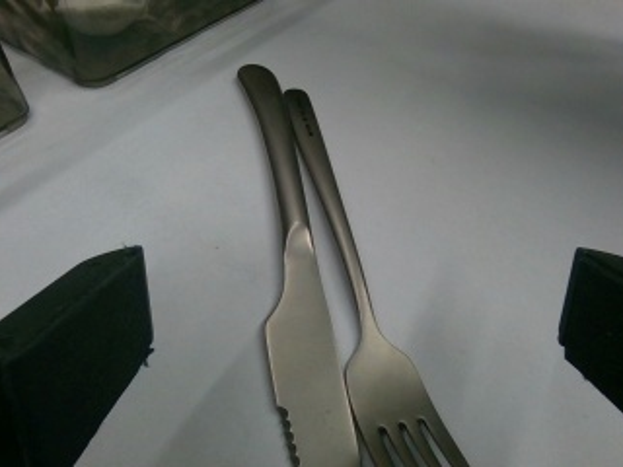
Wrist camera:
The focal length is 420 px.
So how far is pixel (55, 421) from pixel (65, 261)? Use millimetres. 87 millimetres
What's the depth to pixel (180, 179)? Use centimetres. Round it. 16 centimetres
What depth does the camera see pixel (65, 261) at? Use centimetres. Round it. 14 centimetres
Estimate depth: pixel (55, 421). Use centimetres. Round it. 6 centimetres
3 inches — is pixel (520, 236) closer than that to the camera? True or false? false
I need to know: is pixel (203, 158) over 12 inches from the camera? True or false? false
